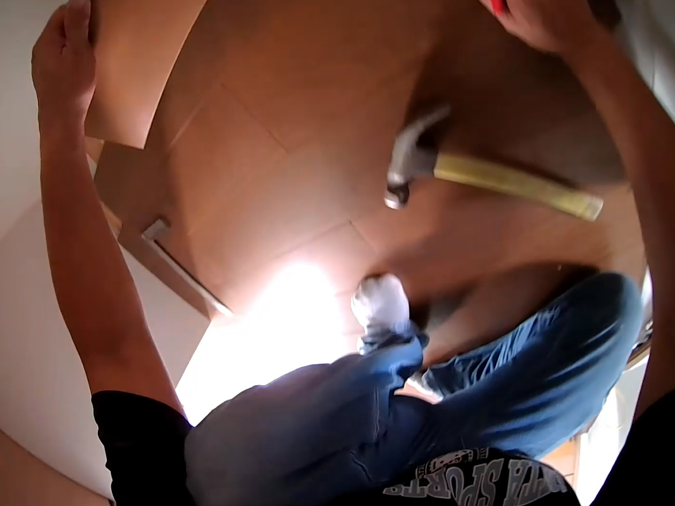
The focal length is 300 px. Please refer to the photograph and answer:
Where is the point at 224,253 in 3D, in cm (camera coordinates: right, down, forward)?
(-21.3, 0.1, 53.2)

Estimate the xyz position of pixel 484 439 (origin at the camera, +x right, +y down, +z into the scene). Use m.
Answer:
(0.192, 0.235, 0.287)

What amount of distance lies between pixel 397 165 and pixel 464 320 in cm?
36.6

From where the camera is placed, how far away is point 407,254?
1.400ft

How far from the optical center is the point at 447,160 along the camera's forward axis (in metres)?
0.287

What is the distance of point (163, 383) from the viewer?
0.243 meters

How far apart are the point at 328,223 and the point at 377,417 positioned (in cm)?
26.4

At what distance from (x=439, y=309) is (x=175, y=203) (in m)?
0.517

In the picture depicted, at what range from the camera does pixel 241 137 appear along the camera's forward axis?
0.341 metres

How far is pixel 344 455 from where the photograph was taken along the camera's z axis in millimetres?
198

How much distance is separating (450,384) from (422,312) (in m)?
0.212

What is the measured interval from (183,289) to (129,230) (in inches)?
8.33

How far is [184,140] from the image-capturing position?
35.3 cm

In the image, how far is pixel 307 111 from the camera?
0.982ft

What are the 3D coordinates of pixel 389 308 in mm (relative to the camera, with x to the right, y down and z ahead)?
(84, 89, 465)

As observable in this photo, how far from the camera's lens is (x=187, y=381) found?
640mm

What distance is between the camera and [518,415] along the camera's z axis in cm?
29.0
